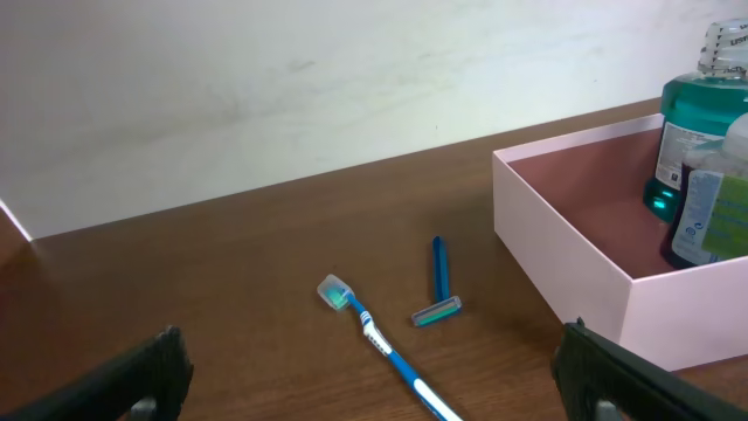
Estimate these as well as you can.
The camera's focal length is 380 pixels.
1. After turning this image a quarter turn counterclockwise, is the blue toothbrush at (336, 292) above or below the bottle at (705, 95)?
below
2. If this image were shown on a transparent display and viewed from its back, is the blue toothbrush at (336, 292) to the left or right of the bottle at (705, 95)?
right
